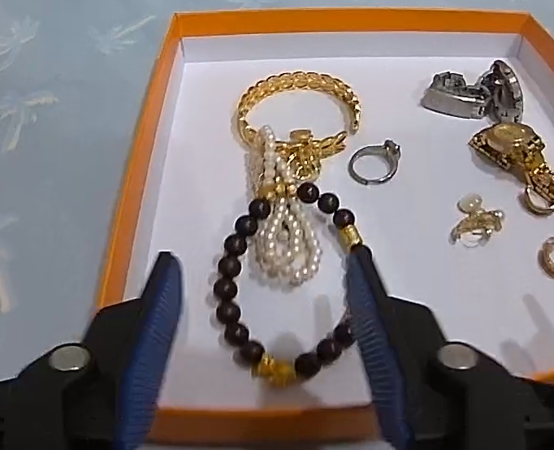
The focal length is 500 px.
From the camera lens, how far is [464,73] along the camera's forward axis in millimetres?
255

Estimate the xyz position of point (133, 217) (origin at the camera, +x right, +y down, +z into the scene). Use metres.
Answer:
(-0.049, -0.002, 0.166)

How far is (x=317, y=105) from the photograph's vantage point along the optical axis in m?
0.24

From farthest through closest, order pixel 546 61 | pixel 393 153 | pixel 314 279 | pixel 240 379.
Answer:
1. pixel 546 61
2. pixel 393 153
3. pixel 314 279
4. pixel 240 379

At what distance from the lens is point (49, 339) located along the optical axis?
15.7 centimetres

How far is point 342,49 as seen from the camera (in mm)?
259

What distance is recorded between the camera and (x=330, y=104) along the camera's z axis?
0.781ft

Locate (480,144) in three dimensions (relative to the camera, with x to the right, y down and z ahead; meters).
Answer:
(0.093, -0.034, 0.214)

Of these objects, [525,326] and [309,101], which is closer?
[525,326]

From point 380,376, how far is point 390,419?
0.01 meters

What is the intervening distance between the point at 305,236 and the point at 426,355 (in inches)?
3.84

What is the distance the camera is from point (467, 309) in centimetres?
16.5

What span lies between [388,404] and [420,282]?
96 mm

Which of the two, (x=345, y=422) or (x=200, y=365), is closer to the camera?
(x=345, y=422)

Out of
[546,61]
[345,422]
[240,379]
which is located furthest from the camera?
[546,61]

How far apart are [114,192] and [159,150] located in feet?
0.09

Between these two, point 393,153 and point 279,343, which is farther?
point 393,153

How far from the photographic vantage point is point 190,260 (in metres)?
0.18

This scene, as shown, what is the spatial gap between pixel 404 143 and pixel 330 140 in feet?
0.12

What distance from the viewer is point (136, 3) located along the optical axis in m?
0.30

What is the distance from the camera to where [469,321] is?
162 millimetres

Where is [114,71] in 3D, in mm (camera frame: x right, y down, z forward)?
(-91, -83, 259)

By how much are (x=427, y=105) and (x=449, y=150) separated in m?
0.03
